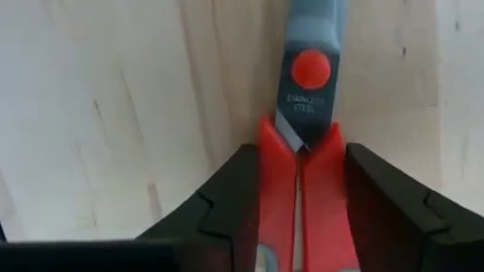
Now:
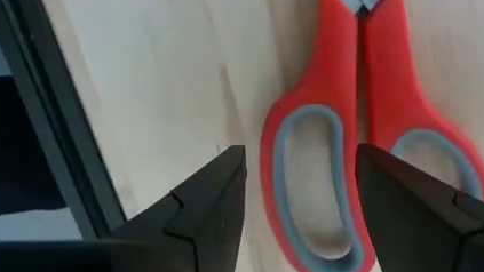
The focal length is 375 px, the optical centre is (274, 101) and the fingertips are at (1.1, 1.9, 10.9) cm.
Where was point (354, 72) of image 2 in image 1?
[289, 211]
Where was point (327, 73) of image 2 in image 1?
[262, 211]
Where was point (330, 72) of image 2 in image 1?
[264, 210]
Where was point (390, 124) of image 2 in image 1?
[323, 262]
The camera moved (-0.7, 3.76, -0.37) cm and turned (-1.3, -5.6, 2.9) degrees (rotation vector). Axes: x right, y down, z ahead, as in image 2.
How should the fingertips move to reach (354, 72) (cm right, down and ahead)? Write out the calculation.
Same point in image 1: (289, 211)
Lens distortion: small
Without the rotation = (289, 211) rotated by (1.3, 5.6, -2.9) degrees = (331, 201)
Disparity in y = 201 − 72 = 129 px
Pixels from centre = 201 − 101 = 100 px
Depth = (focal length × move down − pixels from centre × move ahead) / disparity = (375 × 3.76 − 100 × (-0.37)) / 129 = (1410 − (-37)) / 129 = 1447 / 129 = 11.2 cm
Right of the camera = (x − centre x) × depth / focal length = (354 − 274) × 11.2 / 375 = 2.4 cm
Down from the camera = (y − centre y) × depth / focal length = (72 − 101) × 11.2 / 375 = -0.9 cm
From the fingertips = (right, down, depth) − fingertips = (2.4, -0.9, 11.2) − (1.1, 1.9, 10.9) = (1.3, -2.8, 0.3) cm
If I closed now, would that point be between the fingertips? no
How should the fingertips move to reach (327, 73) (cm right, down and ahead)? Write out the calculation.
Same point in image 1: (262, 211)
Lens distortion: small
Without the rotation = (262, 211) rotated by (1.3, 5.6, -2.9) degrees = (304, 202)
Disparity in y = 202 − 73 = 129 px
Pixels from centre = 202 − 101 = 101 px
Depth = (focal length × move down − pixels from centre × move ahead) / disparity = (375 × 3.76 − 101 × (-0.37)) / 129 = (1410 − (-37.37)) / 129 = 1447.37 / 129 = 11.2 cm
Right of the camera = (x − centre x) × depth / focal length = (327 − 274) × 11.2 / 375 = 1.6 cm
Down from the camera = (y − centre y) × depth / focal length = (73 − 101) × 11.2 / 375 = -0.8 cm
From the fingertips = (right, down, depth) − fingertips = (1.6, -0.8, 11.2) − (1.1, 1.9, 10.9) = (0.5, -2.7, 0.3) cm
If I closed now, would that point be between the fingertips? no
